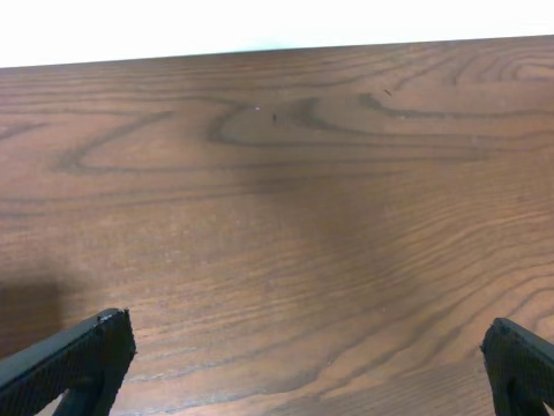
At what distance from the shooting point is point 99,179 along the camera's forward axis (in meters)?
0.358

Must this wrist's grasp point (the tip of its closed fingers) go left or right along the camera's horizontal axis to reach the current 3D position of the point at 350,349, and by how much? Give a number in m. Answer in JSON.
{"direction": "right", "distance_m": 0.060}

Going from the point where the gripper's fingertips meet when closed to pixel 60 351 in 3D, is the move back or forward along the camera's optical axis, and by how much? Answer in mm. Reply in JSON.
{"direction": "back", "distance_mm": 19}

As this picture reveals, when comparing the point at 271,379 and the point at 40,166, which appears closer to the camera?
the point at 271,379

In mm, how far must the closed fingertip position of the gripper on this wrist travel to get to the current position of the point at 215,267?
258

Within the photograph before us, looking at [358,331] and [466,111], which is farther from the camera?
[466,111]

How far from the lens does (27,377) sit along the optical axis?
68mm

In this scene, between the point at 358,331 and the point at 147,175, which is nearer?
the point at 358,331

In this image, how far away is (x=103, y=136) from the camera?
37.0 cm

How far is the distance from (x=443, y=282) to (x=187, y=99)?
0.317 meters

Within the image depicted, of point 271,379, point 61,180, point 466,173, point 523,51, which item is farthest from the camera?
point 523,51

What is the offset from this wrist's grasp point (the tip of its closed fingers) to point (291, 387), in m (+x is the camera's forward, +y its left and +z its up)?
(0.226, -0.006, -0.119)

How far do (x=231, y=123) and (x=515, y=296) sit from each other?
1.114ft

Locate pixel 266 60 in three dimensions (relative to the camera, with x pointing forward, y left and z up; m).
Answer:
(0.413, 0.011, 0.162)

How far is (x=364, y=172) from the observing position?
0.386m

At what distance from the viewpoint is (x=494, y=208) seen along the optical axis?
1.275 ft

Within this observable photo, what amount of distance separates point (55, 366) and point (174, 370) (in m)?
0.269

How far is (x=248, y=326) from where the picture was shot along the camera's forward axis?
332 mm

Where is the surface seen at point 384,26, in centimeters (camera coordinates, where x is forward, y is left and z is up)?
(40.8, -12.1, 20.3)

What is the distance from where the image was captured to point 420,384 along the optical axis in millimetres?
330

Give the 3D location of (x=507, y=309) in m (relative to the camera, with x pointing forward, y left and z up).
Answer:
(0.357, -0.231, -0.101)

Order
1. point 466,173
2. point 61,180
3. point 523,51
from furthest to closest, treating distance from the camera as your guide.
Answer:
1. point 523,51
2. point 466,173
3. point 61,180

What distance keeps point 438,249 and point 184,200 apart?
0.255m

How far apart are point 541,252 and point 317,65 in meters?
0.319

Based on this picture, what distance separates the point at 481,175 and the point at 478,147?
3.4cm

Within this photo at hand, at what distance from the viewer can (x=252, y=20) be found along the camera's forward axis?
0.369 meters

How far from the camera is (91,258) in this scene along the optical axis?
337 millimetres
